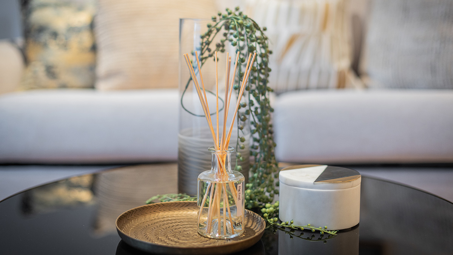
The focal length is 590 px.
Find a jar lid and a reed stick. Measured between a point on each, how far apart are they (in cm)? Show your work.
Jar lid: pixel (319, 177), depth ~ 82.2 cm
Reed stick: pixel (222, 142), depth ~ 76.0 cm
Difference in the image plane ~ 14.3 cm
Depth difference = 82.2 - 76.0 = 6.2 cm
Distance = sqrt(difference in the image plane**2 + depth difference**2) = sqrt(14.3**2 + 6.2**2) = 15.6 cm
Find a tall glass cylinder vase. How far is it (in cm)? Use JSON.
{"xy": [194, 111], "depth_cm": 97.3}
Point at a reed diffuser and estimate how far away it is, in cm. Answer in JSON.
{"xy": [220, 173], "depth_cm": 77.0}
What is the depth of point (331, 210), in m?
0.807
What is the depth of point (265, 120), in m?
0.967
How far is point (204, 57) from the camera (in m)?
0.969
